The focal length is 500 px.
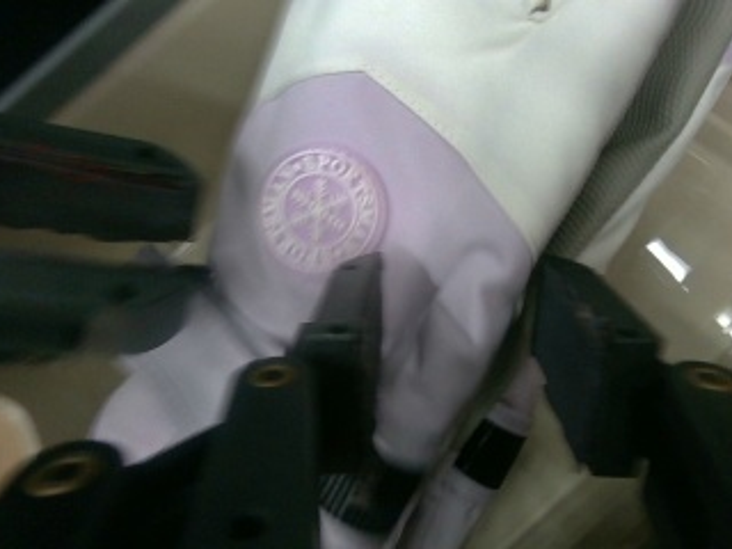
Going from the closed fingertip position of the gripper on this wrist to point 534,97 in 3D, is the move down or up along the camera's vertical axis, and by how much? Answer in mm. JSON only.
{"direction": "up", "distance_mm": 36}

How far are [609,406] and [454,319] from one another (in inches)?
1.09

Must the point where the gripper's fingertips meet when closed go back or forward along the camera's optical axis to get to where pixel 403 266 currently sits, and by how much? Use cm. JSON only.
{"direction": "back", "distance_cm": 2.2}

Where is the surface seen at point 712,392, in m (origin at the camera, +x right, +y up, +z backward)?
(0.045, -0.015, -0.060)

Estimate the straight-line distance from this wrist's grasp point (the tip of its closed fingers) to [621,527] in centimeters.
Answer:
9.5

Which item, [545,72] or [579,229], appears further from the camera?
[579,229]

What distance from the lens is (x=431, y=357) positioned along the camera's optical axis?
0.281 ft

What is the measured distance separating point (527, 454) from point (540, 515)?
1.8 centimetres

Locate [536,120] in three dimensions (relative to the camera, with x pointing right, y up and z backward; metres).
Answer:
(0.029, 0.026, -0.081)

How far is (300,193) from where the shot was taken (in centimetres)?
9.5

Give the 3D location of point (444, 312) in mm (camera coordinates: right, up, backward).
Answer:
(14, -6, -84)

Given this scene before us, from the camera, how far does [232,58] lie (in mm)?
175

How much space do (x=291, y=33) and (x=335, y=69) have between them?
1.3 cm

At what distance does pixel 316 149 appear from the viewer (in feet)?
0.31

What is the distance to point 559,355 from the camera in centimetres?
7.9

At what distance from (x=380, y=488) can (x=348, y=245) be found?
42 mm

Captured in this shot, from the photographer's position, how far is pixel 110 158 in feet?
0.29

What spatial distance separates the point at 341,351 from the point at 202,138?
0.474 ft

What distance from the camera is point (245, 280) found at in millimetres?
101

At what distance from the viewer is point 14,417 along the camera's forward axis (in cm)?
16.2

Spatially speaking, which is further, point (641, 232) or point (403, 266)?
point (641, 232)

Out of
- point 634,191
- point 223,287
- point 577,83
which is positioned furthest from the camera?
point 634,191

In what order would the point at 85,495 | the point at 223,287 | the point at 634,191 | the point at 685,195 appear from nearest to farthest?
1. the point at 85,495
2. the point at 223,287
3. the point at 634,191
4. the point at 685,195

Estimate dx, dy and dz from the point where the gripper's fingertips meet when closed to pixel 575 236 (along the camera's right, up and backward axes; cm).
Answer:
(3.0, 1.5, -0.1)

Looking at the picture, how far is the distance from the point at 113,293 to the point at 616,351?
77mm

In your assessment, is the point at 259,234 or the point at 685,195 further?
the point at 685,195

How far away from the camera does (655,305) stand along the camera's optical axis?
0.15 meters
